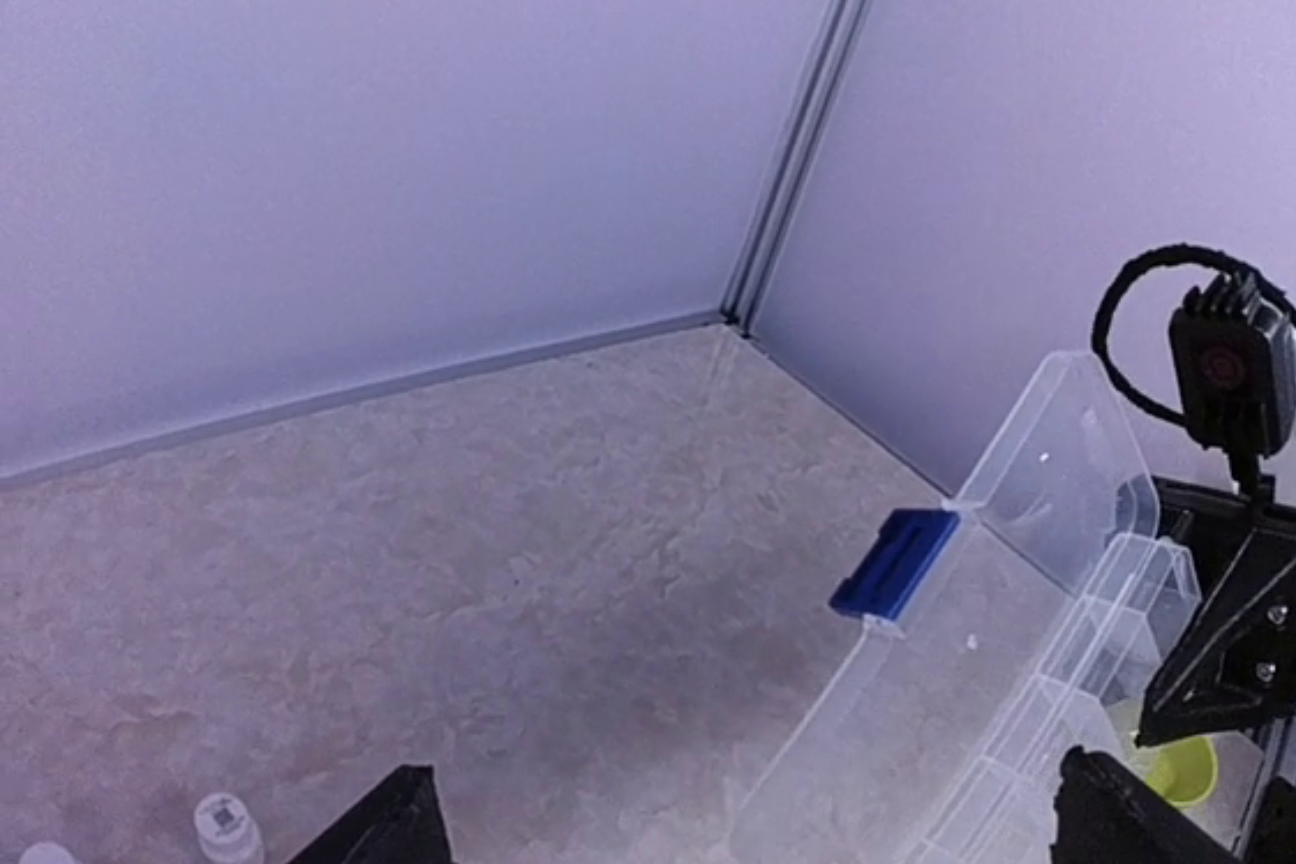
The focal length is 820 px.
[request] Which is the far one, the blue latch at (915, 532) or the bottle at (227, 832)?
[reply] That would be the bottle.
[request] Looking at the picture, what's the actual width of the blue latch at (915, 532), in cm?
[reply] I'd put it at 1.1 centimetres.
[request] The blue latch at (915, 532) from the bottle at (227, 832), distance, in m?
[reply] It comes to 0.317 metres.
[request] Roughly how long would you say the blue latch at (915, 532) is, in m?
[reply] Roughly 0.024 metres at its longest.
